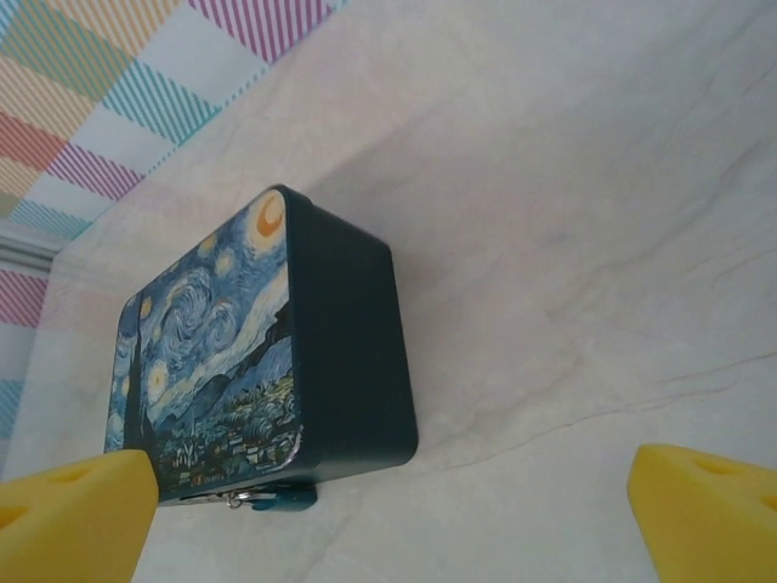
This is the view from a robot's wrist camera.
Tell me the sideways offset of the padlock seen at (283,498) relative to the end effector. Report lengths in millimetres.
left by 53 millimetres
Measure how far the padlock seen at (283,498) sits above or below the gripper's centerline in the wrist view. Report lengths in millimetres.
down by 129 millimetres
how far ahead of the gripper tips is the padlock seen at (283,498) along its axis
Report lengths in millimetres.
104 millimetres
